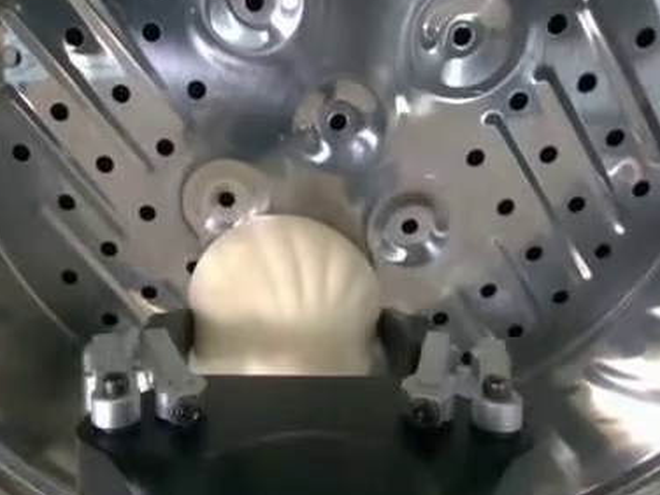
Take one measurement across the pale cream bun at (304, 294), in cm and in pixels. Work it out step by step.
Physical size ≈ 7.6 cm
Endpoints: (188, 294), (380, 294)
Size in pixels = 380 - 188 = 192 px
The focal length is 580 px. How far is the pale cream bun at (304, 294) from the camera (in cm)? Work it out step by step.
Depth = focal length × physical size / size in pixels = 580 × 7.6 / 192 = 23.0 cm
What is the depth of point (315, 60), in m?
0.200
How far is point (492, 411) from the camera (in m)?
0.145
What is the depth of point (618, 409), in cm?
20.4
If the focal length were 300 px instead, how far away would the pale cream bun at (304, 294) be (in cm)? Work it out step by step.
Depth = focal length × physical size / size in pixels = 300 × 7.6 / 192 = 11.9 cm
